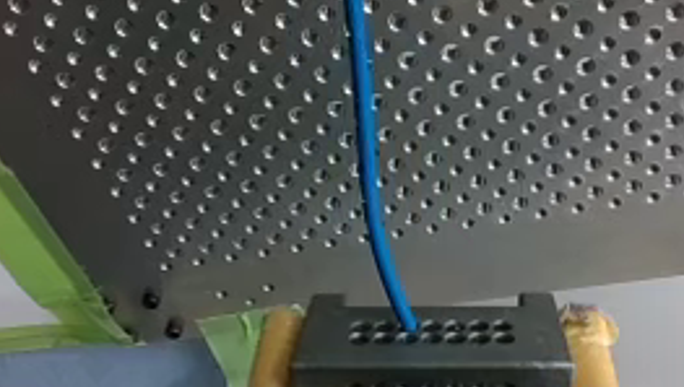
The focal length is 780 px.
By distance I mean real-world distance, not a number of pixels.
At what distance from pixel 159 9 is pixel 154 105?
0.05 meters

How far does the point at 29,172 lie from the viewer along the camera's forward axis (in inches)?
16.85

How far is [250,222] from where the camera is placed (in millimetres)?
440

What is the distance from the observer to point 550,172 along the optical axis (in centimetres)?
40.2

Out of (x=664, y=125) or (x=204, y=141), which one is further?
(x=204, y=141)

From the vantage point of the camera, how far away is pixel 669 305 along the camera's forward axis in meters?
0.47

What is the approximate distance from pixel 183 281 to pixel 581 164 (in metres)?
0.24

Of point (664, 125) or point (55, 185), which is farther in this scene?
point (55, 185)

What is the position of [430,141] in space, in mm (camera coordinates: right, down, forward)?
(44, -26, 392)

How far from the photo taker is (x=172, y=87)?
0.38 meters

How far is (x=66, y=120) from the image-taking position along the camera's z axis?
0.40 meters

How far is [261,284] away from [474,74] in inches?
7.57

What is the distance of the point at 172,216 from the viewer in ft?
1.45

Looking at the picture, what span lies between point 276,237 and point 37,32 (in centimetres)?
16.0

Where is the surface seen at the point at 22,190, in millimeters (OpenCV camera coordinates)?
(-168, -1, 437)

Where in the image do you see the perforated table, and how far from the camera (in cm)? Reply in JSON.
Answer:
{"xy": [680, 87], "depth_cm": 36.1}

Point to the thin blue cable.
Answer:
(365, 110)

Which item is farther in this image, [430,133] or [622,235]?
[622,235]

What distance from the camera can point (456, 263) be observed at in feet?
1.48
